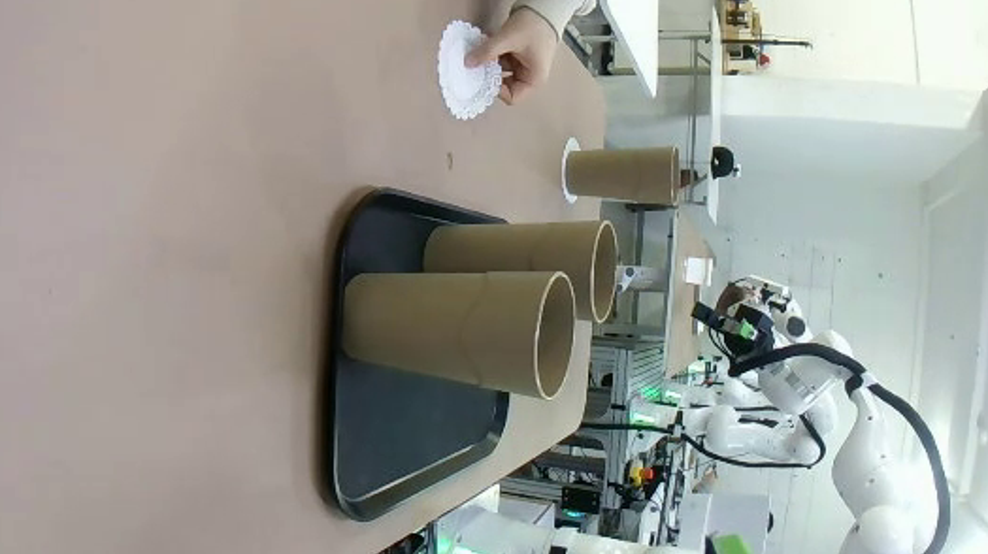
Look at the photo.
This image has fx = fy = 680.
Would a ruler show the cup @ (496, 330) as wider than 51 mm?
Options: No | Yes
Yes
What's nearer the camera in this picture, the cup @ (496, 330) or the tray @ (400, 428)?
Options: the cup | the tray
the cup
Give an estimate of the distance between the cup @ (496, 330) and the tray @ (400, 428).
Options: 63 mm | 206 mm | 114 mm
206 mm
